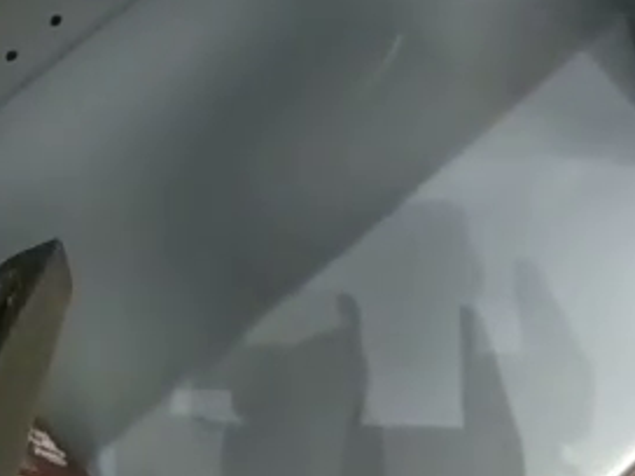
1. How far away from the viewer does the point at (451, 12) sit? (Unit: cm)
33.0
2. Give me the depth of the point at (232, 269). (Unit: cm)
29.3
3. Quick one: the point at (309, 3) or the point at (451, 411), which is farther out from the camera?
point at (309, 3)
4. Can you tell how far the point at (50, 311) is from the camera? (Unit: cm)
11.1
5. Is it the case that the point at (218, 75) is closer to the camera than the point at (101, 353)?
No
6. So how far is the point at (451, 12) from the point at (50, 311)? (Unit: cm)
26.0
